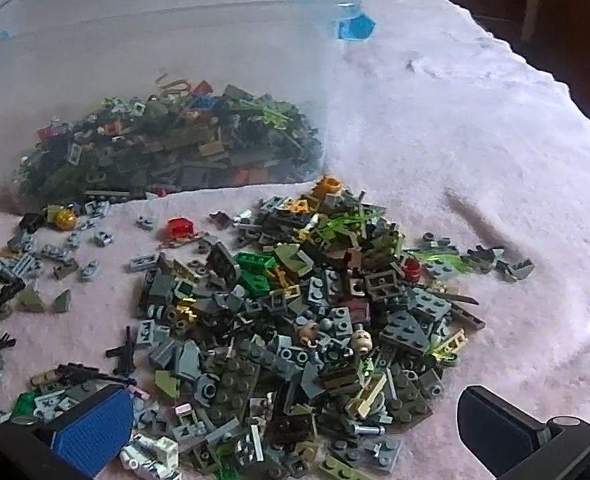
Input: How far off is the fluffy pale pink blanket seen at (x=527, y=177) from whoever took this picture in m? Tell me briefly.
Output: Roughly 0.384 metres from the viewpoint.
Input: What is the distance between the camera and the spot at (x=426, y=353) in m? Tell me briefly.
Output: Depth: 0.237 metres.
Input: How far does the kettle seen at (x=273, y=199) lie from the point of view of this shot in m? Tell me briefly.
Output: I can't tell, because I don't see any kettle.
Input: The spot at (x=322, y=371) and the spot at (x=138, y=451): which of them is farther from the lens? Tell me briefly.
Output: The spot at (x=322, y=371), by depth.
